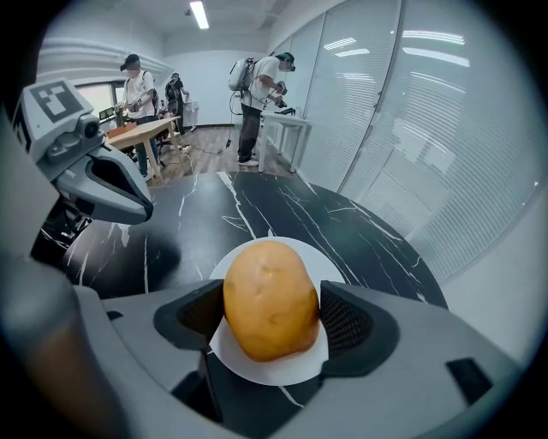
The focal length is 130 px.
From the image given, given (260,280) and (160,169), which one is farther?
(160,169)

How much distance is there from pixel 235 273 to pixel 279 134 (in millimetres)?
2860

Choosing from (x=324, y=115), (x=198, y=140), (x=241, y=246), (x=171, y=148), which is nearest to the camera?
(x=241, y=246)

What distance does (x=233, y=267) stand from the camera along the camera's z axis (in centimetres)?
8.1

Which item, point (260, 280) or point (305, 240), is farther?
point (305, 240)

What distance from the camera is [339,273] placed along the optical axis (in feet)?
0.462

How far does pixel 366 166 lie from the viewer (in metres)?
0.863

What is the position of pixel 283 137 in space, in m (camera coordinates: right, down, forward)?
(0.192, -1.513, 2.187)

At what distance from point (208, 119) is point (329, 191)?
490.1cm

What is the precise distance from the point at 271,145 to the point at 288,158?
1.019 m

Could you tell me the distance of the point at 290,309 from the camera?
2.37 inches

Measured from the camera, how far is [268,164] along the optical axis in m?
2.076

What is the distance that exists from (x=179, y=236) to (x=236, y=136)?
359.7cm

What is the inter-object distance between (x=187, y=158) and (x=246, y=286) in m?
2.640

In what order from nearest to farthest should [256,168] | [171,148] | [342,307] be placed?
[342,307] < [256,168] < [171,148]

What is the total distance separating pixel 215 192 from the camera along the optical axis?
231 millimetres

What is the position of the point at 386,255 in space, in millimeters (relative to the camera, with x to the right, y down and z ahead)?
(201, 65, 182)

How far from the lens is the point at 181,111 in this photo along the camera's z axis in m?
2.616

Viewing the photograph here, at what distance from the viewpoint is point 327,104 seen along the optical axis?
1.057 m

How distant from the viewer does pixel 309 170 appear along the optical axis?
5.381 ft

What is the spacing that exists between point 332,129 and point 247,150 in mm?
1220

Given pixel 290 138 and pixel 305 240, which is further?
pixel 290 138

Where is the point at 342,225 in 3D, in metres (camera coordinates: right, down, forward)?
(0.122, 0.013, 0.215)
